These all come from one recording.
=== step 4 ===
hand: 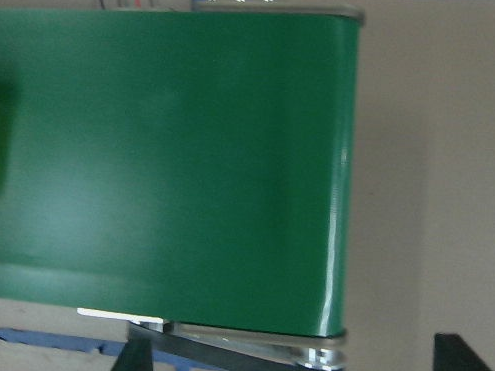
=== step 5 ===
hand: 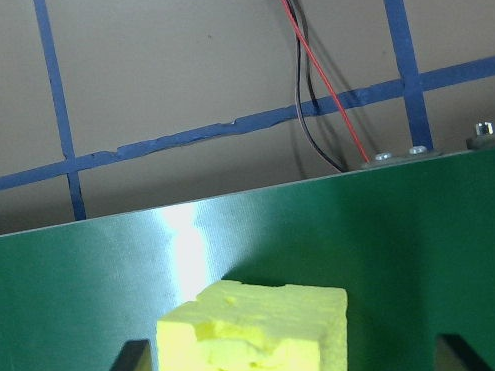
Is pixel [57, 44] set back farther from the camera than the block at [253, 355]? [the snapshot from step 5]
yes
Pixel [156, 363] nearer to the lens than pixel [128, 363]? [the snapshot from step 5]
no
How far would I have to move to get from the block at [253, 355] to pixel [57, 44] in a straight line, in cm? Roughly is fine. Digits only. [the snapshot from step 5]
28
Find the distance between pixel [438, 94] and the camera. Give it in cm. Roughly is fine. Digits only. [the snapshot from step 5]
25
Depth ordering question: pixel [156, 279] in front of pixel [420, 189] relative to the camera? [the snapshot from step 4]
yes
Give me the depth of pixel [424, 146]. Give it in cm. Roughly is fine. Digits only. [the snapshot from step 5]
25
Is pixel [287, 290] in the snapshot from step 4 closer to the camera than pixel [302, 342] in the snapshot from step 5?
no
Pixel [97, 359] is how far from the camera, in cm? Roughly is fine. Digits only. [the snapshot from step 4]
32
